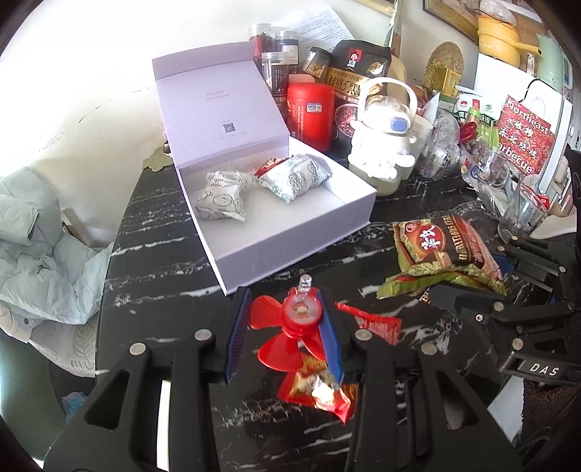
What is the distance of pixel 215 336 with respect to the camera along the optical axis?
0.247ft

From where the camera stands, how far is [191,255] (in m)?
0.279

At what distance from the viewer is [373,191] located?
0.273m

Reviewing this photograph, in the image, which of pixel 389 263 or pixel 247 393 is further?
pixel 389 263

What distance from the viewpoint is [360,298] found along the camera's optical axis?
232mm

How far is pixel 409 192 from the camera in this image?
0.376m

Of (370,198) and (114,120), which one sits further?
(114,120)

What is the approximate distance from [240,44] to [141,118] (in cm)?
34.7

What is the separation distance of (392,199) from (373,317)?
236mm

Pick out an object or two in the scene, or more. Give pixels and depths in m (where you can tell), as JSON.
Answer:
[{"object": "black marble table", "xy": [163, 283], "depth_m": 0.246}, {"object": "small red toy fan", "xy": [301, 316], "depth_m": 0.095}, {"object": "red canister", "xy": [311, 109], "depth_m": 0.396}, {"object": "glass", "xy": [519, 214]}, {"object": "open lilac box", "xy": [291, 251], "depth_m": 0.252}, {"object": "packet", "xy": [443, 251], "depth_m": 0.099}]

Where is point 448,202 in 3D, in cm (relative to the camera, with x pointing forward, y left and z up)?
(36.1, -33.4, 6.2)

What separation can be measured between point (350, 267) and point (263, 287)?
10.8 cm

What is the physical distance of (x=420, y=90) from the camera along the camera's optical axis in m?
0.510

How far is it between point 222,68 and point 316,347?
516mm

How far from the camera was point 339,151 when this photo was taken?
1.587ft

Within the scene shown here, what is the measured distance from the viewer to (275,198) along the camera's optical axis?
1.164 feet

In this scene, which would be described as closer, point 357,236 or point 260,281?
point 260,281

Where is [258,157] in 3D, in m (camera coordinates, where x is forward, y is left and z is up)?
(0.403, 0.048, 0.142)
